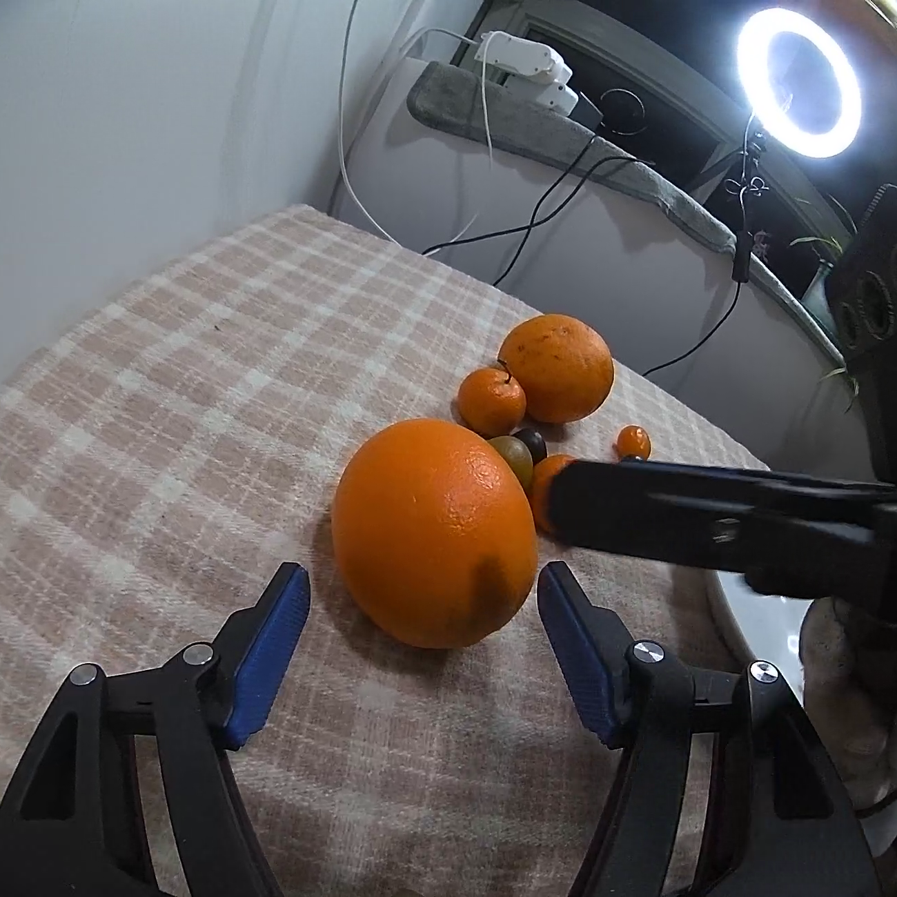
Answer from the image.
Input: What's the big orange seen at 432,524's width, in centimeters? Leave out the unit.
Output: 5.9
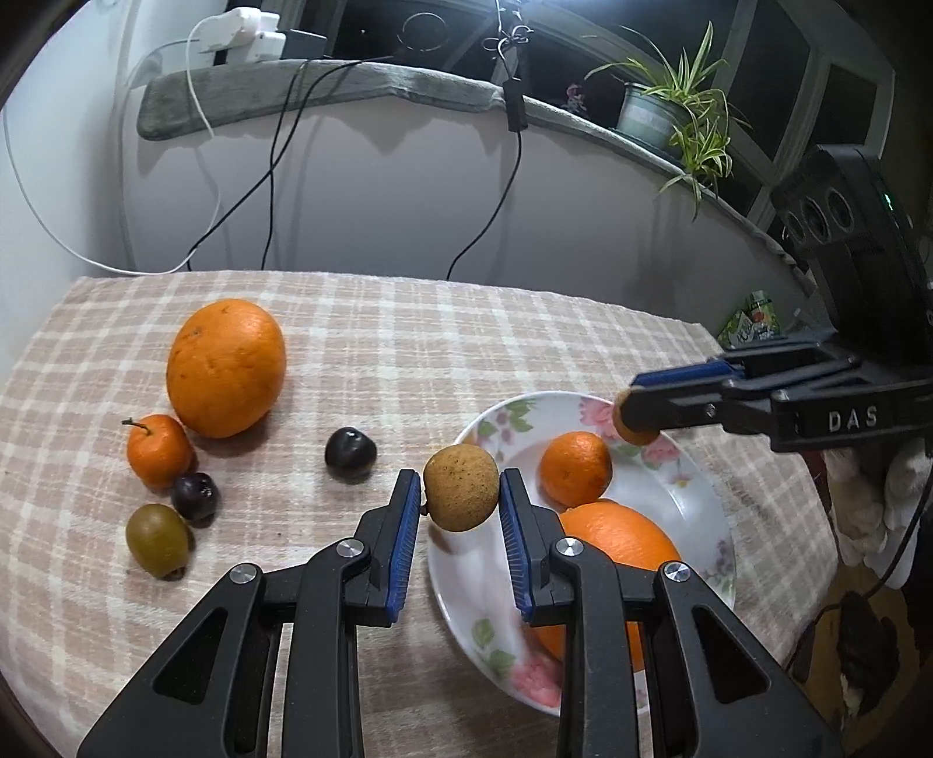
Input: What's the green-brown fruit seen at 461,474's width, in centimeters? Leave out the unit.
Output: 2.4
